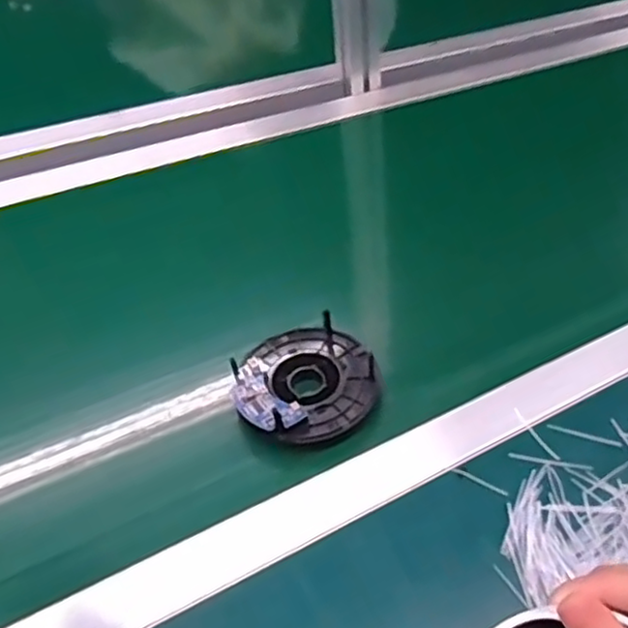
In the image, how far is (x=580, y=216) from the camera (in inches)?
33.75

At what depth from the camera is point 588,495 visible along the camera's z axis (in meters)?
0.415

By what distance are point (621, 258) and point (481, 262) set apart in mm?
226

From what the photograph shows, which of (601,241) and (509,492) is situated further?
(601,241)

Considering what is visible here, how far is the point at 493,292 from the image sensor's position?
38.97 inches

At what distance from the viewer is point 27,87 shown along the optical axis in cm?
141.1

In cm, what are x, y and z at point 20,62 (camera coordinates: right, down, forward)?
(-51.4, -46.1, 138.9)

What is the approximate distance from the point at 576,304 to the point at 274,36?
1.099 m

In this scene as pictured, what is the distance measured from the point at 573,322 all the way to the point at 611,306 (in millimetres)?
66

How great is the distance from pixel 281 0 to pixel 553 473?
4.791 ft

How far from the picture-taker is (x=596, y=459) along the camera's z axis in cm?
43.0

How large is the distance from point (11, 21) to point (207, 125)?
69.9cm

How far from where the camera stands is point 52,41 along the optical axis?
1.430 metres

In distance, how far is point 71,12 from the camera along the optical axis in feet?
4.789

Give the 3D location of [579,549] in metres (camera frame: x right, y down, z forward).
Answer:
(0.167, 0.149, 0.386)

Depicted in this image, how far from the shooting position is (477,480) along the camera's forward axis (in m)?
0.433

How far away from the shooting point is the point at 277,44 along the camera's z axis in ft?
5.512

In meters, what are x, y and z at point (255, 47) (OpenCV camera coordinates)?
(-0.115, -0.633, 1.673)

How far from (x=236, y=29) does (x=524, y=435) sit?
1.432m
